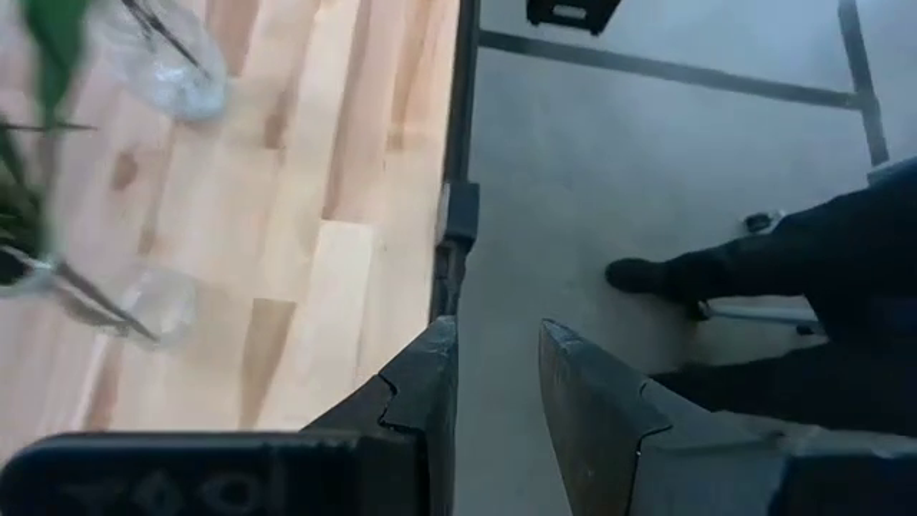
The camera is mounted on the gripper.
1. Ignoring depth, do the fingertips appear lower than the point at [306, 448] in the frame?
no
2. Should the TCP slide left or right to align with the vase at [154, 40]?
left
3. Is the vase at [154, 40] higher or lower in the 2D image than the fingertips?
higher
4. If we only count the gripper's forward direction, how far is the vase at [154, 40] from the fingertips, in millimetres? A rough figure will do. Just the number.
276
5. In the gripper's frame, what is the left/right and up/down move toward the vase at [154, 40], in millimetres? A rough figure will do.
238 to the left, 93 up
